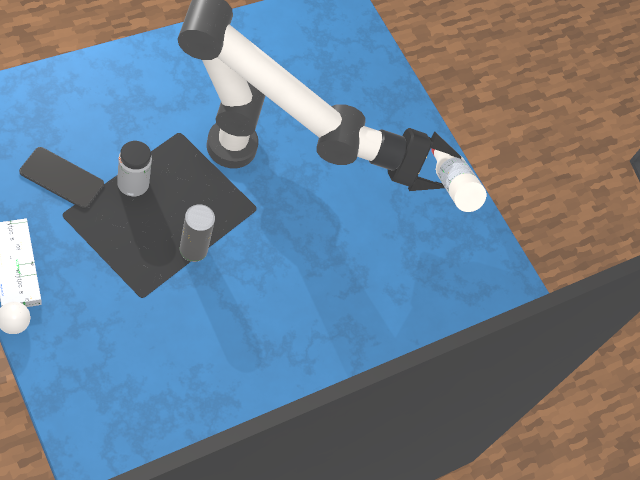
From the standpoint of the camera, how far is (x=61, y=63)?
2.184 m

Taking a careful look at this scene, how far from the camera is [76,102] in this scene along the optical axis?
214.9cm

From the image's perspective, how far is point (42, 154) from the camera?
2.070 meters

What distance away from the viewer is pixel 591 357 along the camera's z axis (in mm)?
2959

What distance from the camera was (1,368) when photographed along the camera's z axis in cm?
262.7

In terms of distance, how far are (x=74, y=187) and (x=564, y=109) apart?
5.929ft

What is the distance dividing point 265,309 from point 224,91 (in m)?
0.409

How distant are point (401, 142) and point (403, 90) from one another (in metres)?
0.340

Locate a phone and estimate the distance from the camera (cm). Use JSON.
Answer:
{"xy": [61, 177], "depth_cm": 205.5}

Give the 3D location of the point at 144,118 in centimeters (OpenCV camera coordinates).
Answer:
(-35.1, -24.3, 216.2)

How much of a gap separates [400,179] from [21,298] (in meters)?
0.723

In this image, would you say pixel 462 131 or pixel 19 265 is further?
pixel 462 131

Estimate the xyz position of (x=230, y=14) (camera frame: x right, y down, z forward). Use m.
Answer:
(-0.155, -0.389, 1.870)

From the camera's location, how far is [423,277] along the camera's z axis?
211.7 centimetres

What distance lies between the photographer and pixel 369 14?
2.401 m

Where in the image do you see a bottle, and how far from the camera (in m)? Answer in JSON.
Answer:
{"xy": [459, 181], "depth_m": 1.979}

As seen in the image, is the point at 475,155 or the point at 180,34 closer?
the point at 180,34

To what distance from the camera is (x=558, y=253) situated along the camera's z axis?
3096mm

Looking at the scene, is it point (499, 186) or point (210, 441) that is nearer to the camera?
point (210, 441)
